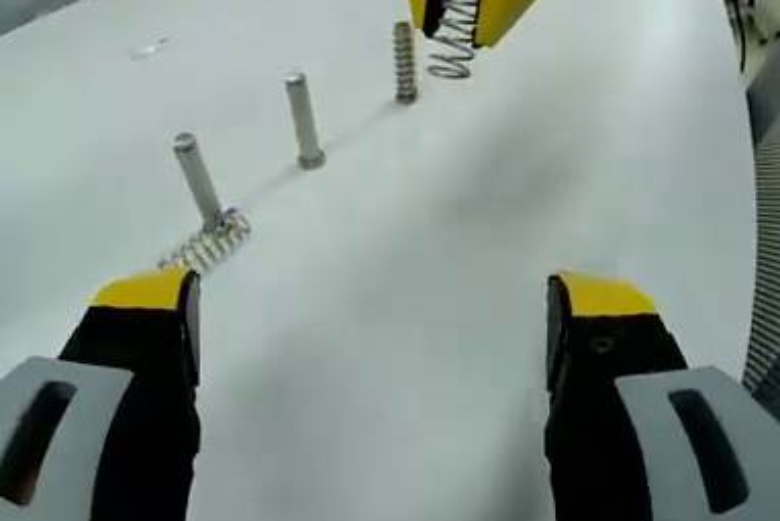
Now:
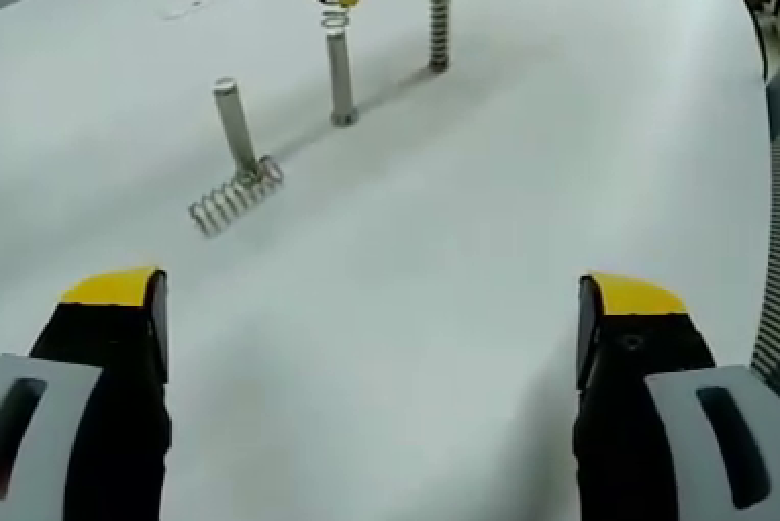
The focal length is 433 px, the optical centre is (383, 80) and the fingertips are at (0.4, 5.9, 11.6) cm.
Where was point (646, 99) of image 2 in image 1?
[621, 113]
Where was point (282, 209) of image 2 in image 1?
[255, 256]
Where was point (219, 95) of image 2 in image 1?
[179, 151]
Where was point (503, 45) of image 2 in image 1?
[472, 72]
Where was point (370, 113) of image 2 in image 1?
[337, 152]
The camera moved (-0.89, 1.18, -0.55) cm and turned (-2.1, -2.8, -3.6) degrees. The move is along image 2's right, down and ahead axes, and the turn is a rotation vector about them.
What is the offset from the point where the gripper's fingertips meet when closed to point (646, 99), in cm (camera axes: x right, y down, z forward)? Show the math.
Same point in image 1: (621, 113)
Lens distortion: too large to triangulate
Estimated depth: about 26.4 cm
Right of the camera: about 18.5 cm
Down from the camera: about 1.3 cm
Offset = (right, down, depth) - fingertips = (18.5, 1.3, 26.4) - (0.4, 5.9, 11.6) = (18.1, -4.6, 14.8) cm
Between the fingers? no
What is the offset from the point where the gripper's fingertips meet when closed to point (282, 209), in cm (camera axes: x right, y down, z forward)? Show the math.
Same point in image 1: (255, 256)
Lens distortion: too large to triangulate
Estimated depth: about 19.9 cm
Right of the camera: about -4.9 cm
Down from the camera: about 6.3 cm
Offset = (right, down, depth) - fingertips = (-4.9, 6.3, 19.9) - (0.4, 5.9, 11.6) = (-5.3, 0.4, 8.3) cm
Between the fingers? no
